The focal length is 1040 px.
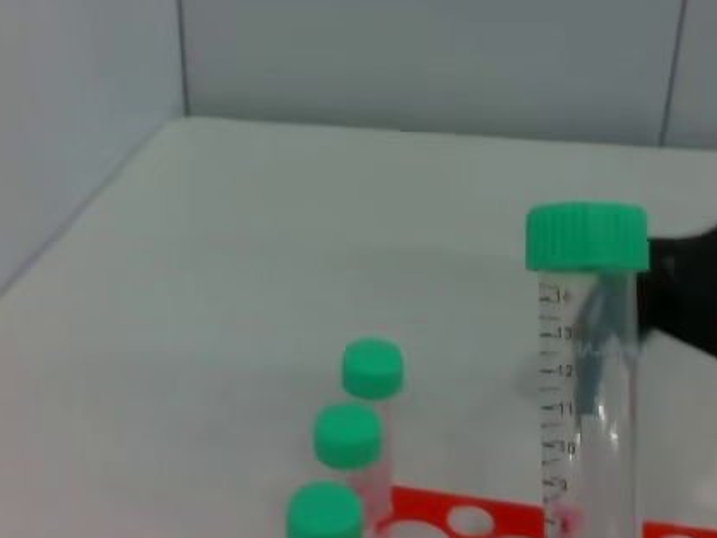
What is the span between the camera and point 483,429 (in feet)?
1.653

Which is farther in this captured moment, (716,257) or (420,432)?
(420,432)

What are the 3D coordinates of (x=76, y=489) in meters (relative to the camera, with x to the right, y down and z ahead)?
(-0.123, 0.095, 0.458)

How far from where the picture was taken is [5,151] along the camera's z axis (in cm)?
57.0

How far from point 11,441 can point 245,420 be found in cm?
10.8

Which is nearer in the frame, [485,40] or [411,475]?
[411,475]

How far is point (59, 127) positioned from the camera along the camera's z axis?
628mm

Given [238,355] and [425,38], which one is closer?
[238,355]

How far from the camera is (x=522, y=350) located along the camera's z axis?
56.3cm

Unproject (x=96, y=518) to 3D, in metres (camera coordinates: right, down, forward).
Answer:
(-0.110, 0.104, 0.443)

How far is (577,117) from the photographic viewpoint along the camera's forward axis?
806 millimetres

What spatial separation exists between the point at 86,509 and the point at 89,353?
116 millimetres

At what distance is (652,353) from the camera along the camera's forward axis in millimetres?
563

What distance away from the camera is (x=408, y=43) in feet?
2.591

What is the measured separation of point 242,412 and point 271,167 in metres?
0.287

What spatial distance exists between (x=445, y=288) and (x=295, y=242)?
10.4cm

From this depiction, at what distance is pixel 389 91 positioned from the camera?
2.662ft
